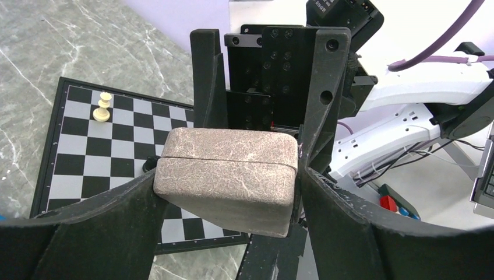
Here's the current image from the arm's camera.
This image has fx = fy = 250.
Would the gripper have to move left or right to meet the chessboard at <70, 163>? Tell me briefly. Relative to my fingers, the chessboard at <70, 163> is on my left.
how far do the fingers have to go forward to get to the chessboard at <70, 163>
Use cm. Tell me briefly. Along the tool axis, the chessboard at <70, 163> sits beyond the tool tip by 12.2 cm.
